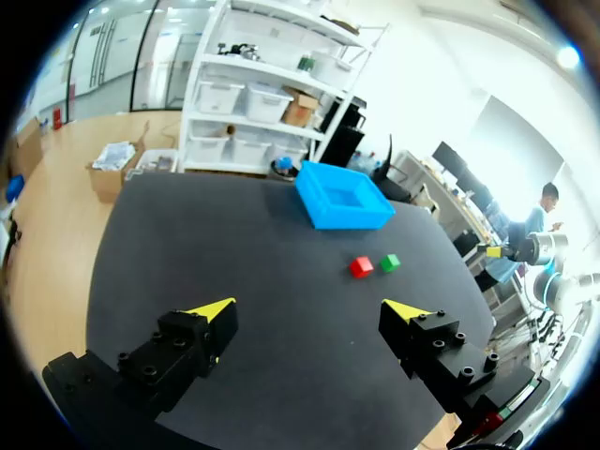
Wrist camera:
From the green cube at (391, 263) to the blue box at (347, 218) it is 14 centimeters.
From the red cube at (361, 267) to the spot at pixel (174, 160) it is 147 centimeters.
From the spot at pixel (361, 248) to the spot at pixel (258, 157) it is 131 centimeters.
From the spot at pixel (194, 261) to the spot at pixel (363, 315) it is 30 centimeters.
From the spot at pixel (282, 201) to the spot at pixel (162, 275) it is 30 centimeters.
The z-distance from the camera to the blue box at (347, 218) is 44 centimeters.
